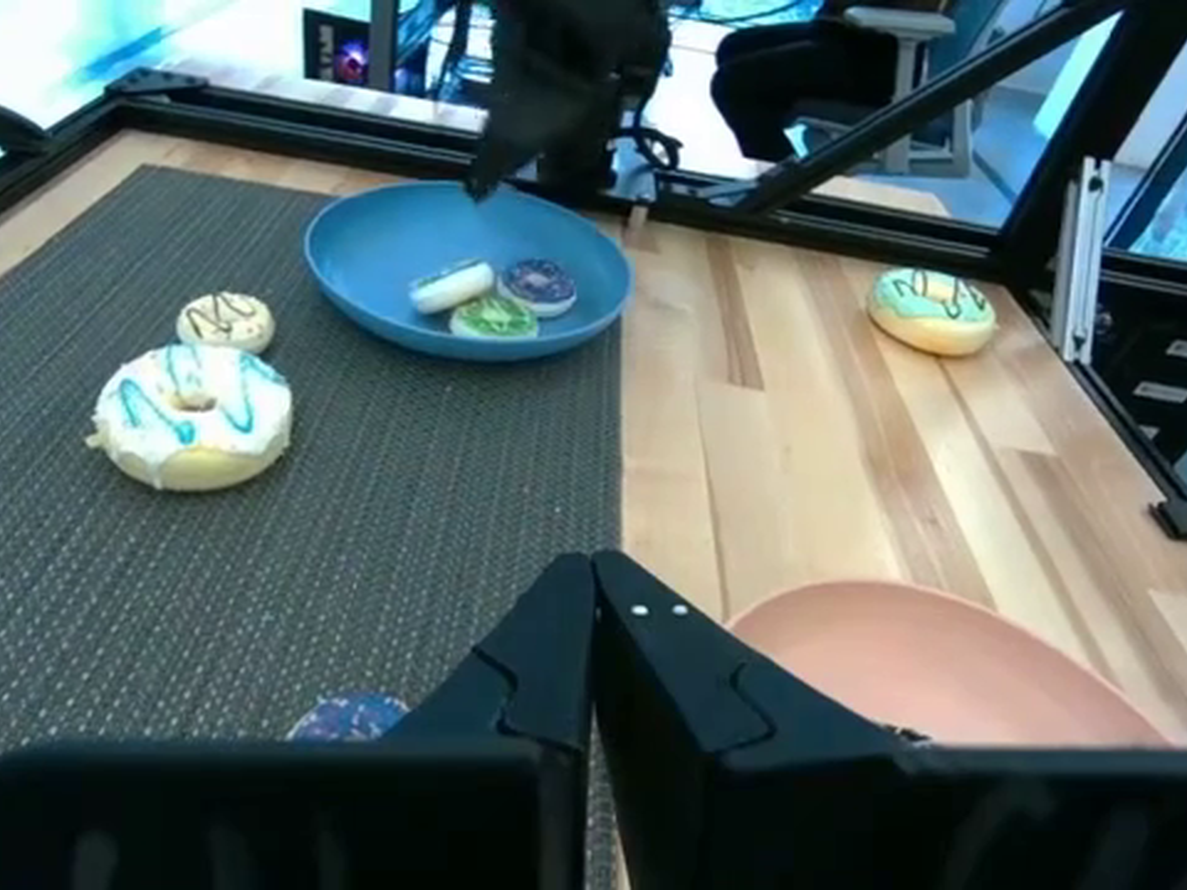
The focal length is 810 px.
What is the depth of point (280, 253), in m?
0.52
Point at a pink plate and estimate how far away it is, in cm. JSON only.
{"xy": [935, 656], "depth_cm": 32.7}
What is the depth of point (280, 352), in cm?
44.0
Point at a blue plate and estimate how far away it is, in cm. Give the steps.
Pixel: (374, 248)
Edges: (305, 256), (630, 287)
Size in pixels = √((630 − 305)² + (287 − 256)²) = 326 px
True size ≈ 20.0 cm
Depth = focal length × true size ÷ size in pixels = 810 × 20.0 ÷ 326 = 49.7 cm
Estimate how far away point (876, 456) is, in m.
0.46
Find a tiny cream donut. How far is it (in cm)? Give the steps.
Pixel: (223, 320)
Edges: (180, 312), (275, 327)
Size in pixels = √((275 − 180)² + (327 − 312)²) = 96 px
True size ≈ 4.9 cm
Depth = focal length × true size ÷ size in pixels = 810 × 4.9 ÷ 96 = 41.3 cm
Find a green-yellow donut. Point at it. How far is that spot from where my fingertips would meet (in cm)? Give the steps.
Where the fingertips would meet: at (597, 593), depth ≈ 11.0 cm
Green-yellow donut: at (933, 312), depth ≈ 55.5 cm
Forward = object depth − fingertip depth = 55.5 − 11.0 = 44.5 cm
Right of the fingertips ≈ 27.5 cm
Down from the fingertips ≈ -11.7 cm
Distance = √(forward² + right² + down²) = √(44.5² + 27.5² + (-11.7)²) = 53.6 cm
